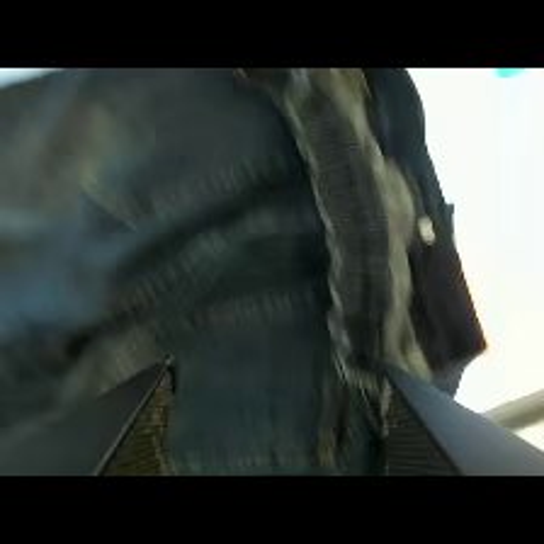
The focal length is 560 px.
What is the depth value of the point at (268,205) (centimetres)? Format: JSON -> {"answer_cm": 38.5}
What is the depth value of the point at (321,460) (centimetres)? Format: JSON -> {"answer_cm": 35.3}
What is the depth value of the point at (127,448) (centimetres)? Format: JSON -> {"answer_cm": 13.3}
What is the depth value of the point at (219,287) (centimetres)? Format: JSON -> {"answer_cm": 37.7}
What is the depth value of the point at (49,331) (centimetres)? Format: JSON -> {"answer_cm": 39.3}
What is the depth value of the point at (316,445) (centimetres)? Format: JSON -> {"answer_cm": 35.4}
